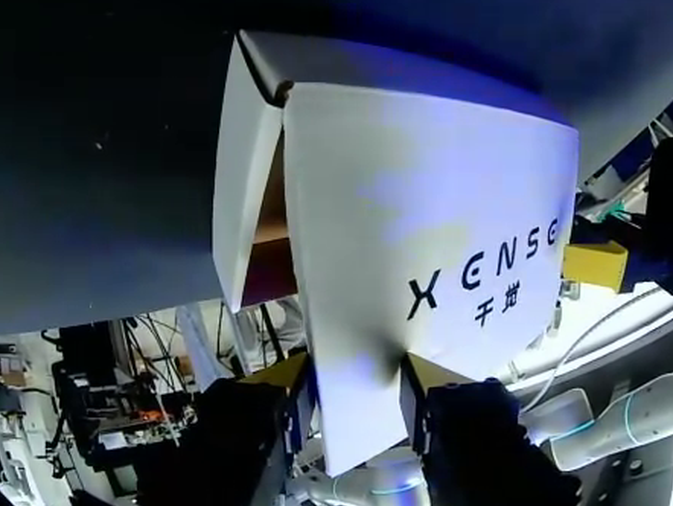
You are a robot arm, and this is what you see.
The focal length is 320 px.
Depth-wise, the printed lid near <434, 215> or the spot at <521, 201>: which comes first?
printed lid near <434, 215>
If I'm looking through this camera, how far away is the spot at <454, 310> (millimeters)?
125
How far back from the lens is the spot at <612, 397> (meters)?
2.940
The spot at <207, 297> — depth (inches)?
10.0
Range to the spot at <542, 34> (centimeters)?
11.5
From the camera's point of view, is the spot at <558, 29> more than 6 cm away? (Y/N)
Y.
